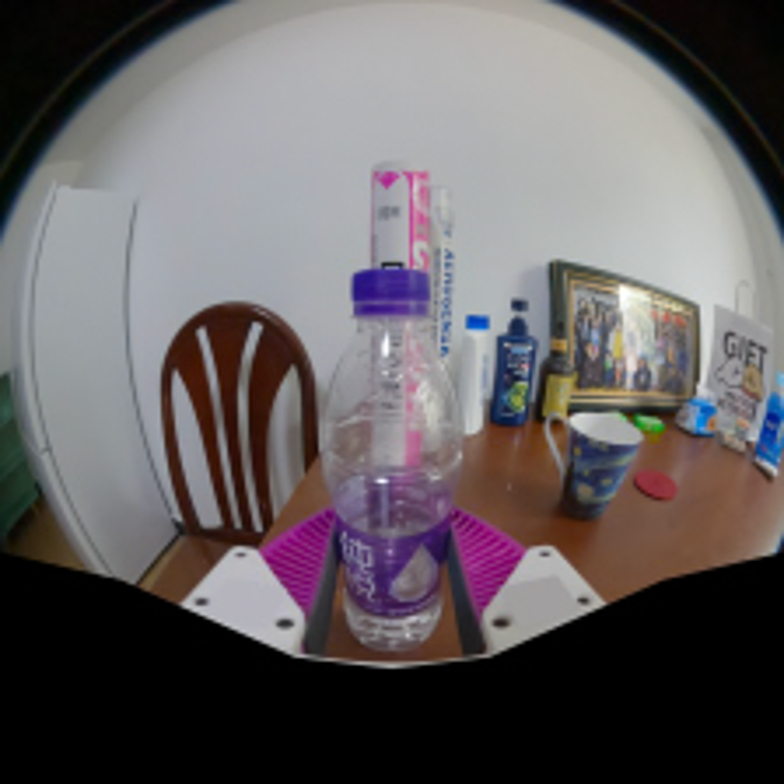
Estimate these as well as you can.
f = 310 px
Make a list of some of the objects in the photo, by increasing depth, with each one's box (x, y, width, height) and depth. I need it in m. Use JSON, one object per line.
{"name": "blue patterned mug", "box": [546, 413, 94, 105], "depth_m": 0.241}
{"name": "pink and white canister", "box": [371, 161, 59, 112], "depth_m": 0.273}
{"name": "white bottle", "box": [458, 315, 32, 119], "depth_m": 0.487}
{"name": "green plastic object", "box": [634, 413, 31, 28], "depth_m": 0.496}
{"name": "dark blue pump bottle", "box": [490, 298, 49, 129], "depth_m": 0.511}
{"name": "dark glass bottle", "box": [536, 336, 38, 84], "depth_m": 0.529}
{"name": "wooden chair", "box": [161, 301, 157, 245], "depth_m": 0.569}
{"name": "framed group photo", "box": [550, 259, 150, 154], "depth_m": 0.592}

